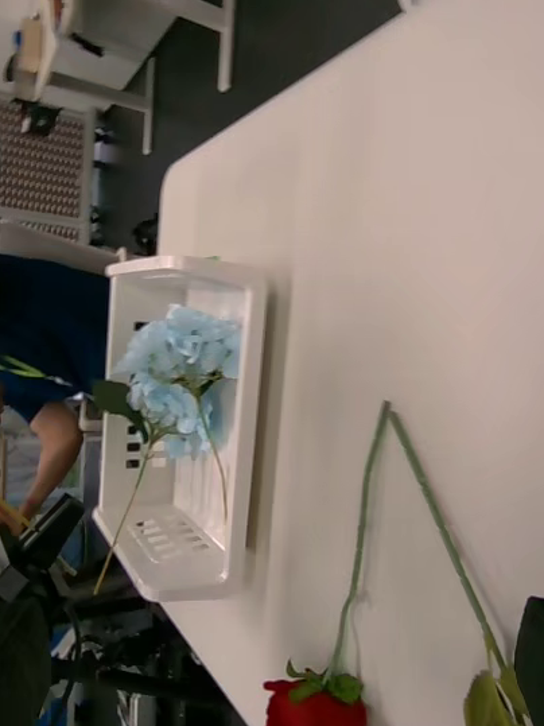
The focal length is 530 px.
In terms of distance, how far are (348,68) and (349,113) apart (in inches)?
1.70

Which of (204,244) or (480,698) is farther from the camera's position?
(204,244)

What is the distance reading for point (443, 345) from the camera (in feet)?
1.251

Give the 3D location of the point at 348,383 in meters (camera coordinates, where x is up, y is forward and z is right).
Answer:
(-0.018, 0.471, 0.067)

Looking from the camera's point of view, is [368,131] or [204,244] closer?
[368,131]

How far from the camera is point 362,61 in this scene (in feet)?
1.511

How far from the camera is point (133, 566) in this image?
0.607m

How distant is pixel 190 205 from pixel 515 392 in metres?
0.599

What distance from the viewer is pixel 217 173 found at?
0.714 m

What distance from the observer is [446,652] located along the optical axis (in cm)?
37.3

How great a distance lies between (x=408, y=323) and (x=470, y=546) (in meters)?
0.165

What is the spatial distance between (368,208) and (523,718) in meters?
0.373

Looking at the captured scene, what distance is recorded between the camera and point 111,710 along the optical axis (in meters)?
3.496

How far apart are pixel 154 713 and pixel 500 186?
2.653 m

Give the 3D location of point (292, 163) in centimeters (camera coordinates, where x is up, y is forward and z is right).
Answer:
(21.1, 55.5, 2.2)

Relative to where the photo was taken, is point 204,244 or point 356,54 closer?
point 356,54

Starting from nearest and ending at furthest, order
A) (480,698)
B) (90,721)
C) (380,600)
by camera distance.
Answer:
(480,698) < (380,600) < (90,721)

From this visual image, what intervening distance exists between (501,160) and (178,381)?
1.361 ft

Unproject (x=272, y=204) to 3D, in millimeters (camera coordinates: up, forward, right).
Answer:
(178, 589, 1)

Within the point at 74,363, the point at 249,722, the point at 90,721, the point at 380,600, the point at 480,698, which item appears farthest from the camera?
the point at 90,721

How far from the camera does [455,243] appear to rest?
1.225 ft

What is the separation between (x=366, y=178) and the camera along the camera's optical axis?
1.493ft

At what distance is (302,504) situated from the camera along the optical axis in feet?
1.730
